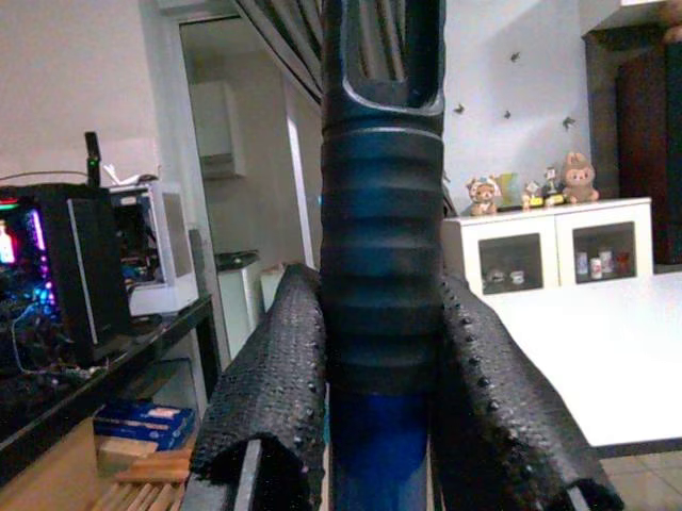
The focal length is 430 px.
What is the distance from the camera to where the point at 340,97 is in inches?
2.94

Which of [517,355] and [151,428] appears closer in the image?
[517,355]

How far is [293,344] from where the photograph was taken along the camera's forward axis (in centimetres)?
6.8

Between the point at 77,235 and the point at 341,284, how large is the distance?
0.988 m

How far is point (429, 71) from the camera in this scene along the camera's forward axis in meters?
0.079

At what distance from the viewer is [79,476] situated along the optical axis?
34.52 inches

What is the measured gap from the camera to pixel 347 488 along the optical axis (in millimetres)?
86

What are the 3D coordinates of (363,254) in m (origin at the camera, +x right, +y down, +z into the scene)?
(0.004, 0.001, 0.075)

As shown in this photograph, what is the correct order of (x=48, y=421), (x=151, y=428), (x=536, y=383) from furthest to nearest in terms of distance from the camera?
(x=151, y=428), (x=48, y=421), (x=536, y=383)

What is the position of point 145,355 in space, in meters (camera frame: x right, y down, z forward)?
(-0.491, 0.262, 1.078)

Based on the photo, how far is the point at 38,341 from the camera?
35.81 inches

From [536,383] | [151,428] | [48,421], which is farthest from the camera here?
[151,428]

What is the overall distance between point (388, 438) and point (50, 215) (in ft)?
3.171

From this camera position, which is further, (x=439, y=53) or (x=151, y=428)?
(x=151, y=428)

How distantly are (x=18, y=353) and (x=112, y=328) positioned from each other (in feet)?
0.577

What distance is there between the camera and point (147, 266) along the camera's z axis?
4.304ft

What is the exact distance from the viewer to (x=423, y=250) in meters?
0.077

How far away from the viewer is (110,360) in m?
0.969

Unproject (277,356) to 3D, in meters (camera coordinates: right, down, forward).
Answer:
(-0.010, 0.016, 0.065)

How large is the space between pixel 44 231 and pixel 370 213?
0.982 meters

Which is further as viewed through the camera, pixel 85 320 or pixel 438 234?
pixel 85 320
